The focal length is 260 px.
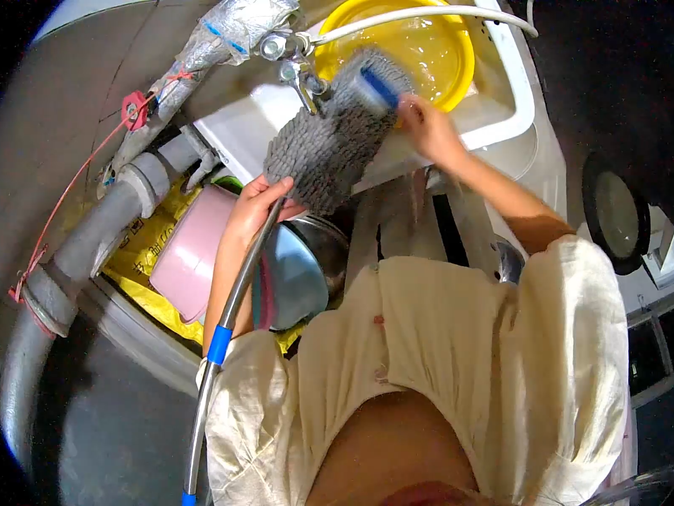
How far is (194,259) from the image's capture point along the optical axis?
473 mm

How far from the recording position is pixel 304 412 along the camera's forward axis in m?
0.21

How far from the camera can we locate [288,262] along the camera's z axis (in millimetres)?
613

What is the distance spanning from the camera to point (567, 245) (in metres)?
0.18

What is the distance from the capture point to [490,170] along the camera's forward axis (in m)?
0.30

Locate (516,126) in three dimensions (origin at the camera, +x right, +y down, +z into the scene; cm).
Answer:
(29.5, -22.0, 32.2)

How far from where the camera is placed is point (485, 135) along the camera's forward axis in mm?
345

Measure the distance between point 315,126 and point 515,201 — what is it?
1.029 ft

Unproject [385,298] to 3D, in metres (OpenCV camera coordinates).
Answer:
(0.051, 0.048, 0.268)

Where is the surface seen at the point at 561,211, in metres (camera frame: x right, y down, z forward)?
(1.215, -0.247, 1.005)

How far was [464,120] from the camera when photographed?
1.541ft

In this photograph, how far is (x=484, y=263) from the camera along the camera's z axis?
48.8cm

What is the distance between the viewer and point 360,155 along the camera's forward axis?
0.40m

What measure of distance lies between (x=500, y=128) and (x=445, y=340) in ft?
1.18
